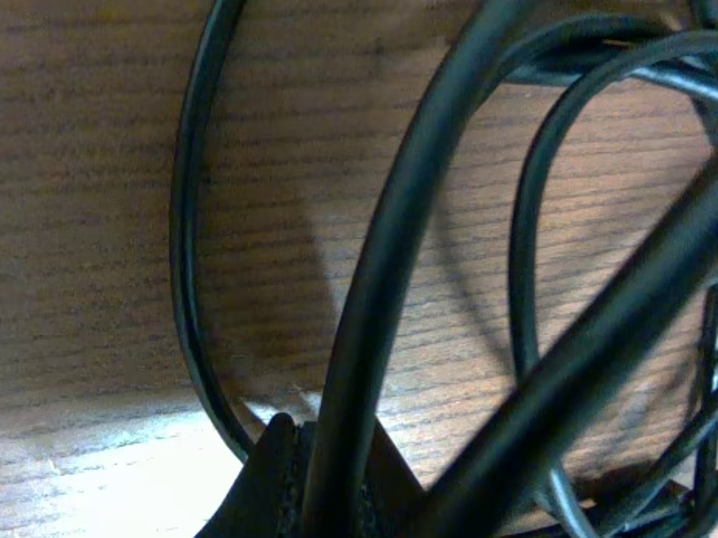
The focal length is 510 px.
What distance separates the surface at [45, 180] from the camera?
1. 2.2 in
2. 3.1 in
2. 3.1 in
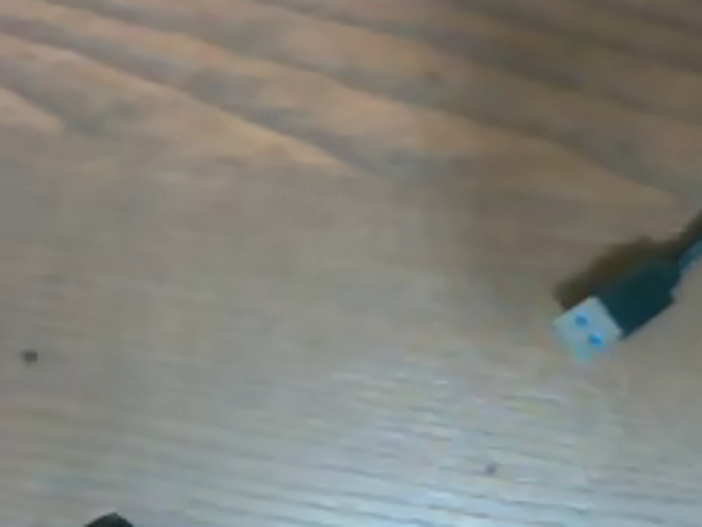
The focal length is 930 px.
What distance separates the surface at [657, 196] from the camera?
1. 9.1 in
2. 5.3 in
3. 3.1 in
1. 9.1 in
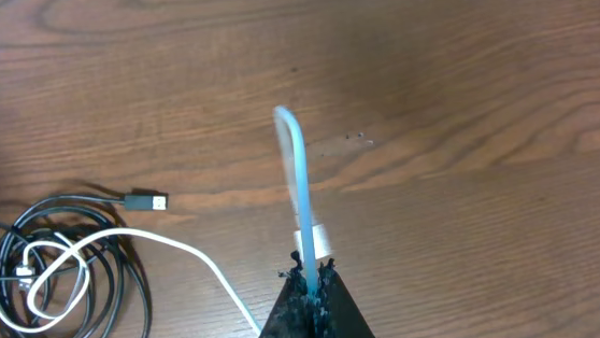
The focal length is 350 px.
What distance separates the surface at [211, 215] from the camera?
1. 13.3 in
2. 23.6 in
1. 13.3 in
